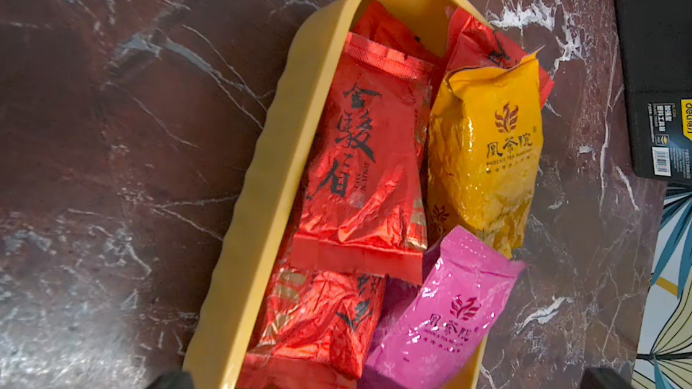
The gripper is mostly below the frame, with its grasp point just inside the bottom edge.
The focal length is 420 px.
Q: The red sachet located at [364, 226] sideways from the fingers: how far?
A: 0.8 cm to the left.
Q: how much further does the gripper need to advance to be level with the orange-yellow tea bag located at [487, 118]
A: 10.7 cm.
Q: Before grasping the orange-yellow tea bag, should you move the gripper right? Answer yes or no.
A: Yes.
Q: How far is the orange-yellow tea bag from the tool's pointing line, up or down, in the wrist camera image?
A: 1.8 cm up.
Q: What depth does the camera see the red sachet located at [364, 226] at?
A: 16.0 cm.
